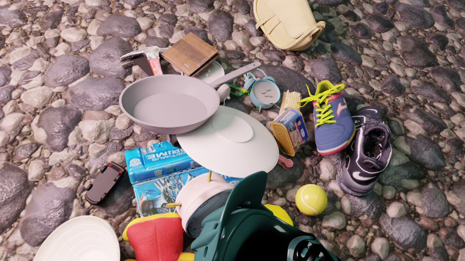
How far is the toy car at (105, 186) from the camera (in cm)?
67.0
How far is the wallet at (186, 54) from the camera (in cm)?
82.0
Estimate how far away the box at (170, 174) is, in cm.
69.7
